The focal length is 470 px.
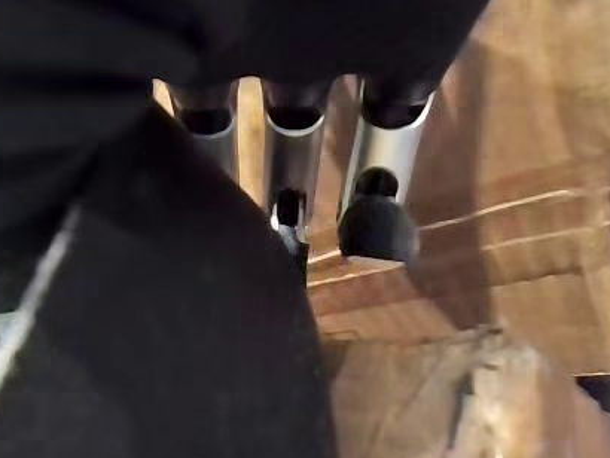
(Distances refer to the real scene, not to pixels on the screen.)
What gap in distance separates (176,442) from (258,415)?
17 mm

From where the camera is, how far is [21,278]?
6.3 centimetres

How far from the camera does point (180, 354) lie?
0.063 m

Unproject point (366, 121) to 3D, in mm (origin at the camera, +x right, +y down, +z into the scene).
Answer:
(14, -24, 112)

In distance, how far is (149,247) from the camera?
2.55 inches

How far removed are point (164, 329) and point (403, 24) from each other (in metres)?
0.057

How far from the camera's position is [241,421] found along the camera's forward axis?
0.068 m

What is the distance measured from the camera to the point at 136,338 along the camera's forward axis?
0.058 m

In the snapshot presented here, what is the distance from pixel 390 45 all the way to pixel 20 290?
6.8cm

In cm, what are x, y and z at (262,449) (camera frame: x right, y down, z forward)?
(-0.7, 3.5, 7.0)

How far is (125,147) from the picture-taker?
0.067m

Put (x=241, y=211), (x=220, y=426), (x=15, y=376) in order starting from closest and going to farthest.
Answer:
(x=15, y=376) → (x=220, y=426) → (x=241, y=211)

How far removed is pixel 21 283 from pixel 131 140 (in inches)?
1.02

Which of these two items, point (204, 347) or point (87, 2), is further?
point (204, 347)

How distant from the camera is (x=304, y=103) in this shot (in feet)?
0.348

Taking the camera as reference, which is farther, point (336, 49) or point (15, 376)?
point (336, 49)

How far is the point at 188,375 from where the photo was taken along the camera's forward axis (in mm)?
63

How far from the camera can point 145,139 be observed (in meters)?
0.071

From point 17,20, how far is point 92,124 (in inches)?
0.54

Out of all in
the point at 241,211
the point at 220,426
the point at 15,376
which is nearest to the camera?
the point at 15,376

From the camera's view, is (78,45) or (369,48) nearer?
(78,45)

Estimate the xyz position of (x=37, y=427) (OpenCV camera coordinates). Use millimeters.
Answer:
(-27, 20, 44)

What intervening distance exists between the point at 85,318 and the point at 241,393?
28mm
